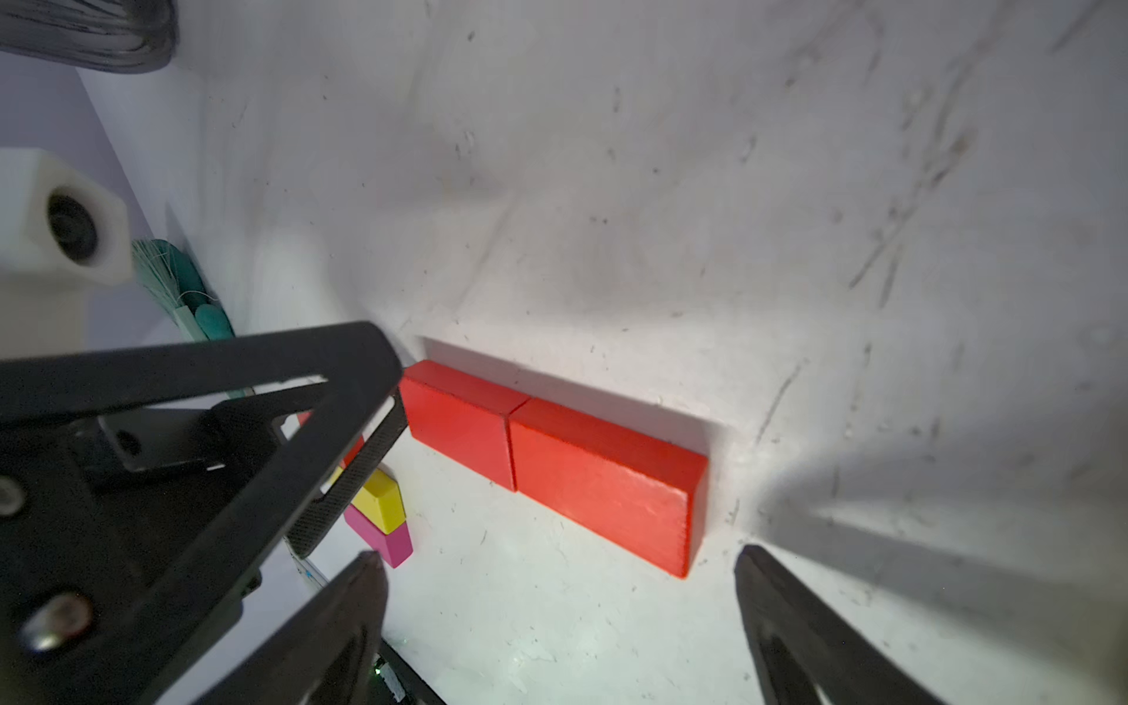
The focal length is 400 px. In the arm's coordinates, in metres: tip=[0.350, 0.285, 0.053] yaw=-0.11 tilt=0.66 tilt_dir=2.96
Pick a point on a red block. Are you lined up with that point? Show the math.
Red block: pixel (624, 483)
Going straight down, the gripper lands at: (608, 511)
Gap right in the picture ≈ 0.005 m
Gap up in the picture ≈ 0.012 m
Picture right, in the arm's axes = (cos(yaw), sin(yaw)) = (cos(-0.11), sin(-0.11)) = (0.994, -0.110)
Picture up, in the arm's axes = (-sin(yaw), cos(yaw)) = (0.110, 0.994)
Move = gap right · picture right + gap up · picture up = 0.005 · (0.994, -0.110) + 0.012 · (0.110, 0.994) = (0.006, 0.011) m
Target = tip + move = (0.350, 0.285) + (0.006, 0.011) = (0.356, 0.296) m
Distance to move = √(0.006² + 0.011²) = 0.013 m
Lined up (within 0.02 m)? 0.013 < 0.02, so yes
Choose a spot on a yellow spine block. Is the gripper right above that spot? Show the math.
Yellow spine block: pixel (378, 500)
Going straight down, the gripper lands at: (608, 511)
Gap right in the picture ≈ -0.150 m
Gap up in the picture ≈ -0.087 m (measured in the arm's xy plane; from this camera angle, the point appears above the landing spot)
Picture right, in the arm's axes = (cos(yaw), sin(yaw)) = (cos(-0.11), sin(-0.11)) = (0.994, -0.110)
Picture up, in the arm's axes = (-sin(yaw), cos(yaw)) = (0.110, 0.994)
Move = gap right · picture right + gap up · picture up = -0.150 · (0.994, -0.110) + (-0.087) · (0.110, 0.994) = (-0.159, -0.070) m
Target = tip + move = (0.350, 0.285) + (-0.159, -0.070) = (0.191, 0.215) m
Distance to move = √((-0.159)² + (-0.070)²) = 0.174 m
Lined up (within 0.02 m)? 0.174 ≥ 0.02, so no
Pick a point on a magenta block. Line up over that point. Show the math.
Magenta block: pixel (393, 544)
Going straight down, the gripper lands at: (608, 511)
Gap right in the picture ≈ -0.152 m
Gap up in the picture ≈ -0.124 m
Picture right, in the arm's axes = (cos(yaw), sin(yaw)) = (cos(-0.11), sin(-0.11)) = (0.994, -0.110)
Picture up, in the arm's axes = (-sin(yaw), cos(yaw)) = (0.110, 0.994)
Move = gap right · picture right + gap up · picture up = -0.152 · (0.994, -0.110) + (-0.124) · (0.110, 0.994) = (-0.165, -0.107) m
Target = tip + move = (0.350, 0.285) + (-0.165, -0.107) = (0.185, 0.178) m
Distance to move = √((-0.165)² + (-0.107)²) = 0.197 m
Lined up to begin with (within 0.02 m)? 0.197 ≥ 0.02, so no
